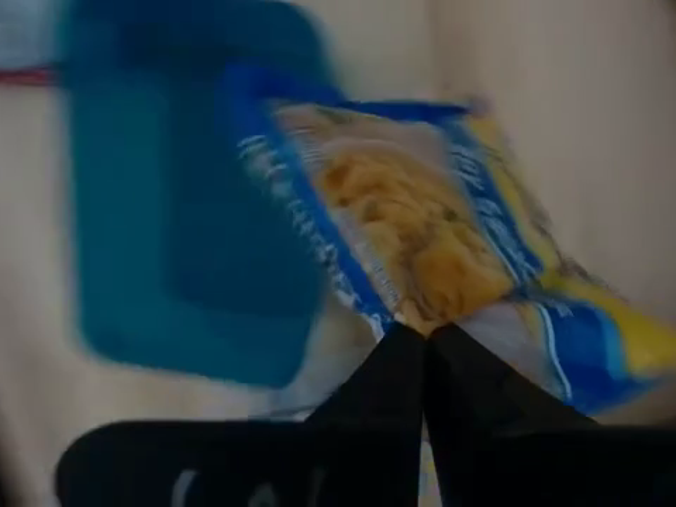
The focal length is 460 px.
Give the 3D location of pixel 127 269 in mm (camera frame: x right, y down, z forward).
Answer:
(-124, 10, 284)

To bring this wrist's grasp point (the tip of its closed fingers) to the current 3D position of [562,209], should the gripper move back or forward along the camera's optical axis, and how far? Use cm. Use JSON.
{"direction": "forward", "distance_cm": 15.0}

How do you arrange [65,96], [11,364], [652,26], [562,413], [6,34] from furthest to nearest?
1. [11,364]
2. [65,96]
3. [6,34]
4. [652,26]
5. [562,413]

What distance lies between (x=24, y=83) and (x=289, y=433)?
357 mm

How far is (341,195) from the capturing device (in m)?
0.125

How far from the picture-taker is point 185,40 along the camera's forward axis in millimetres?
276

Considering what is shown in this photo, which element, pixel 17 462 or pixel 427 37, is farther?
pixel 17 462

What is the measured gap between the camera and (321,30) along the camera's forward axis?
264 mm

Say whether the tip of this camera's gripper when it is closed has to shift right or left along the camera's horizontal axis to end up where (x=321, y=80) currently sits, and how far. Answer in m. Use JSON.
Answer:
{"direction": "left", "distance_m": 0.031}

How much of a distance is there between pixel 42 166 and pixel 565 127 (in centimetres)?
33.2

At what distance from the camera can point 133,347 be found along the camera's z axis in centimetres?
27.6

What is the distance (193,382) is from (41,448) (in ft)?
0.479

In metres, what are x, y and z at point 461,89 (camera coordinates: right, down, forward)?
(0.071, -0.094, 0.255)

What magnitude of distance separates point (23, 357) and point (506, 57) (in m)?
0.392

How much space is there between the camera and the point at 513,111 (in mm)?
251

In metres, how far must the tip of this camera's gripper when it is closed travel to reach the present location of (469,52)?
0.201

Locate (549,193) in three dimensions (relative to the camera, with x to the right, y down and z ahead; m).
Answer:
(0.125, -0.035, 0.257)

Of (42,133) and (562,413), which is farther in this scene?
(42,133)

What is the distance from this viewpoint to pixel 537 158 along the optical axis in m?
0.255

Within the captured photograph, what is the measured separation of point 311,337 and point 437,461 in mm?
224

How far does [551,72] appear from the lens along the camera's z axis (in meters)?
0.242

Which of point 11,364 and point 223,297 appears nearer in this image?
point 223,297

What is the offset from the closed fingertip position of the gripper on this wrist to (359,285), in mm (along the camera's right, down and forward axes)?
(-16, -12, 6)

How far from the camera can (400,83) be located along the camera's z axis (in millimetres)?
261

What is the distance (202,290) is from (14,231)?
0.453 feet

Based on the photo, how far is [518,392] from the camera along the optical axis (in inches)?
2.52

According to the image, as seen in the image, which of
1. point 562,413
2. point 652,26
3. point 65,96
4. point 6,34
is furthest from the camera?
point 65,96
